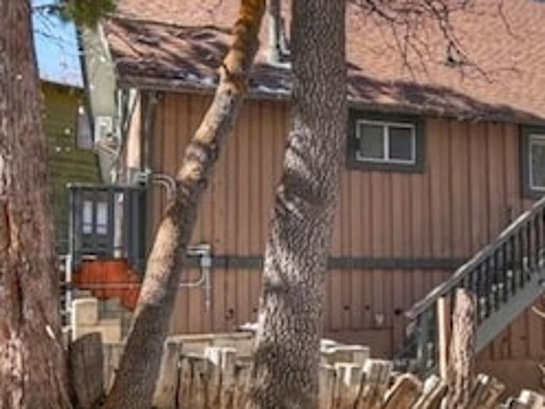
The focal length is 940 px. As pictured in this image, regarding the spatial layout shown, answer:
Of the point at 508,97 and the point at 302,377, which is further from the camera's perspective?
the point at 508,97

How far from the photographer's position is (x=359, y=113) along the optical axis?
1339cm

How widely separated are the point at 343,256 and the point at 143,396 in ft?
21.8

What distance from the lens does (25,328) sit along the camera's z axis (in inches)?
252

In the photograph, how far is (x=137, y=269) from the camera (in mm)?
11985

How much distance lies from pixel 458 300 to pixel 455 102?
17.0 ft

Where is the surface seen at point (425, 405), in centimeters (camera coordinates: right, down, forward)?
(148, 192, 910)

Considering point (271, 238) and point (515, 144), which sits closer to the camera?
point (271, 238)

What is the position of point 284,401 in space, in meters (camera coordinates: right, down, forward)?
(0.09, 1.26, 6.24)

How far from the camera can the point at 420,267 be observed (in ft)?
45.6

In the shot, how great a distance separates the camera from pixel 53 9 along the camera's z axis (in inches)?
346

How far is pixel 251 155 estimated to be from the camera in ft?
41.8

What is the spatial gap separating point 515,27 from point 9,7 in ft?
40.0

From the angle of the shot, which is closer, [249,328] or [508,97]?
[249,328]

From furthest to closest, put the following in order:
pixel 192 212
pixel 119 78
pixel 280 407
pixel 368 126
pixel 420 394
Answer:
pixel 368 126 → pixel 119 78 → pixel 420 394 → pixel 192 212 → pixel 280 407

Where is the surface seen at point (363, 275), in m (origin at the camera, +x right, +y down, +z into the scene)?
(1.32, 1.01, 13.52)

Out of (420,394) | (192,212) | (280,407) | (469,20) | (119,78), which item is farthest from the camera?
(469,20)

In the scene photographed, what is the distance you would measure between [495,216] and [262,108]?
4198 millimetres

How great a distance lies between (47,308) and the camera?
6.48m

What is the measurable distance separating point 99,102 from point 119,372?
9.85 metres

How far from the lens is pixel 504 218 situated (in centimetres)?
1448

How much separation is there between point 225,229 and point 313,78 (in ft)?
20.4

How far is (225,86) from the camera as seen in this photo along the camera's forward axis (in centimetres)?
789
